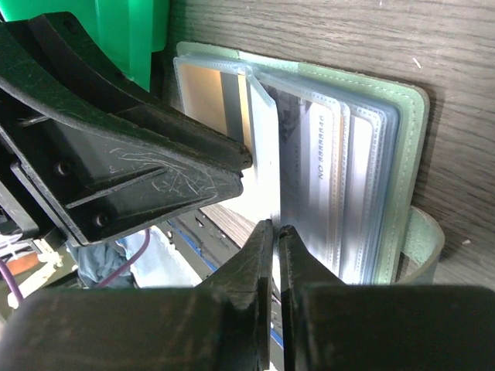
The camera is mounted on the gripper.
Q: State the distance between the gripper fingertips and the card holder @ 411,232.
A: 5.7 centimeters.
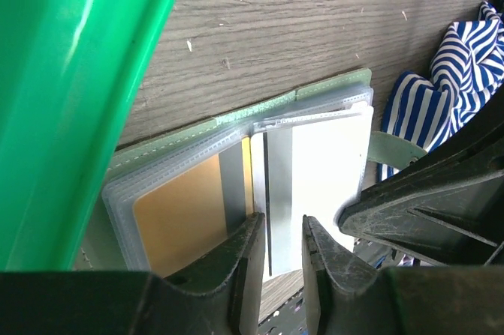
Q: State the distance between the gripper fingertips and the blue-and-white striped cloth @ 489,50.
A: 23.6 centimeters.
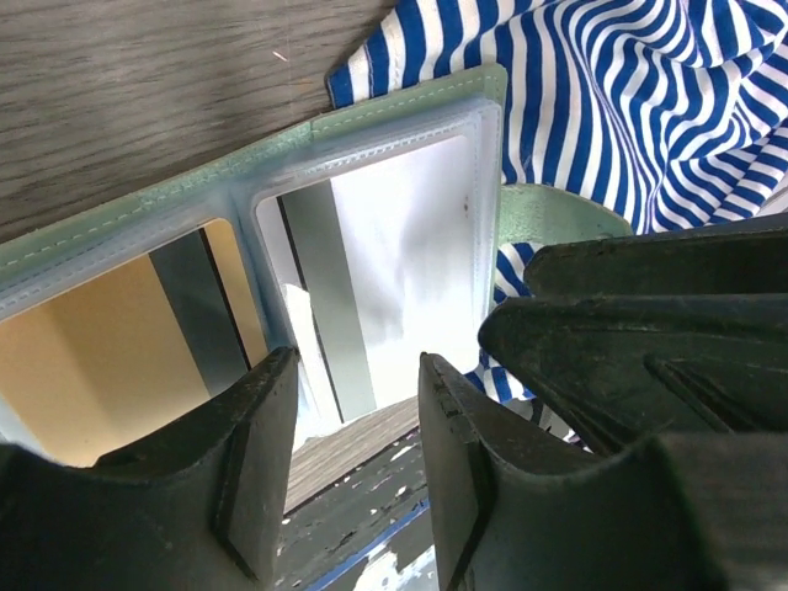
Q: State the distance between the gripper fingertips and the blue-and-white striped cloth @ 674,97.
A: 14.7 centimeters.
